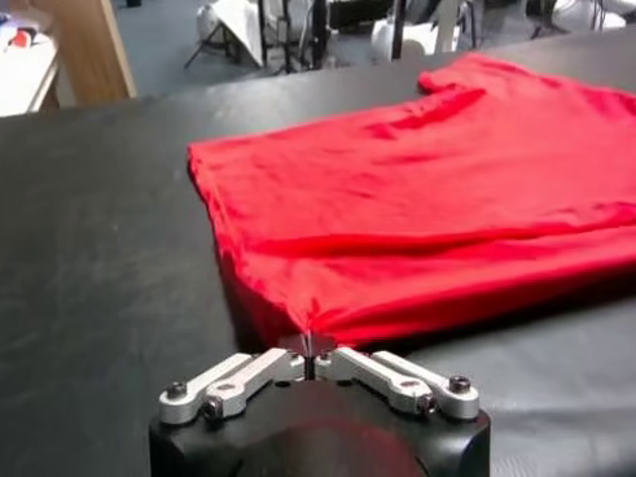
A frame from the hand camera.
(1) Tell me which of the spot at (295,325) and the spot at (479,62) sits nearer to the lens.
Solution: The spot at (295,325).
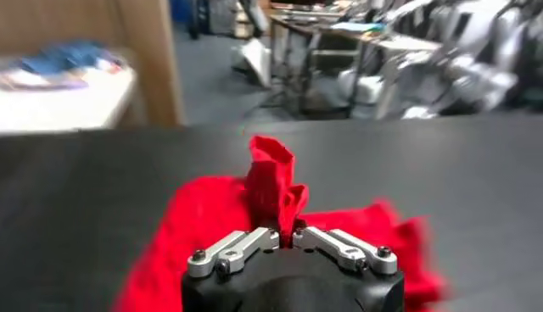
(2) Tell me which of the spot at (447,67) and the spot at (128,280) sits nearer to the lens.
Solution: The spot at (128,280).
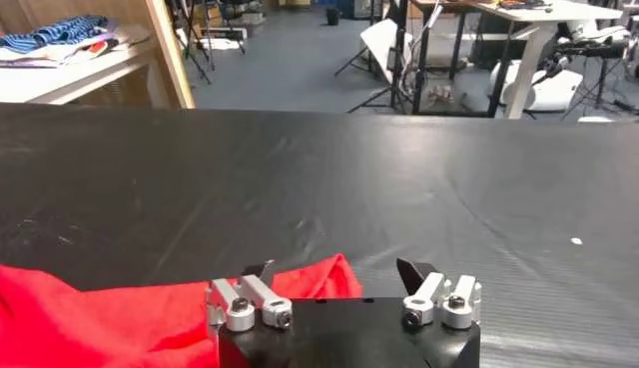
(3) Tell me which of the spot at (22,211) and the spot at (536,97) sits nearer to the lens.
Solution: The spot at (22,211).
